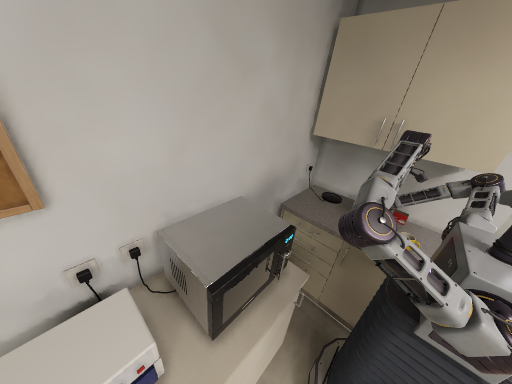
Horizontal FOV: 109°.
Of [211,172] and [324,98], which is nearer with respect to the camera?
[211,172]

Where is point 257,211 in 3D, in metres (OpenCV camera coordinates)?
(0.008, 0.102, 0.965)

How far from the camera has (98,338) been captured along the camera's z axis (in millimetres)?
509

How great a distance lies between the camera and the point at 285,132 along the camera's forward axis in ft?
4.198

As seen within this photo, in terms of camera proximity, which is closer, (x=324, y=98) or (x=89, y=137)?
(x=89, y=137)

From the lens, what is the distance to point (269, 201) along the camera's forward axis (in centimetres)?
148.5

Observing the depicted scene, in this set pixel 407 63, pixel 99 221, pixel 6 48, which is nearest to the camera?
pixel 6 48

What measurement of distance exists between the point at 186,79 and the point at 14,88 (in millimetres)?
429

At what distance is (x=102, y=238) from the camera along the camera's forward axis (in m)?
0.670

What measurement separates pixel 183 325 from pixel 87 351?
307 millimetres

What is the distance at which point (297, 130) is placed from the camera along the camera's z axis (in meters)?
1.387

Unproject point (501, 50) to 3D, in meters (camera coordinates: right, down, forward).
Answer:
(1.088, -0.627, 0.816)

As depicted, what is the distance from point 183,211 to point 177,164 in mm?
241

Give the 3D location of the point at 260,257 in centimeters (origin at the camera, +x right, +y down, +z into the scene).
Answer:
(1.7, 25.0, 70.4)

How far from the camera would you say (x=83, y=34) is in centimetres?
45.9

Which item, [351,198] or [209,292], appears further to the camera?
[351,198]

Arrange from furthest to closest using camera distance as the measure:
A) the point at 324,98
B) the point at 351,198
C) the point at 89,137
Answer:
the point at 351,198 > the point at 324,98 > the point at 89,137

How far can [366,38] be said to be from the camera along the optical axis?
1.106 meters

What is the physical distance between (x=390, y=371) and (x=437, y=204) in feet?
3.914

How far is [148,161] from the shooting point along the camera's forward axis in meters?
0.686

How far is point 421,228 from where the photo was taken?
4.653 ft

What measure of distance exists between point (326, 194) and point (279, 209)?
0.476 metres

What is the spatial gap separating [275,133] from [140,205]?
0.867 meters
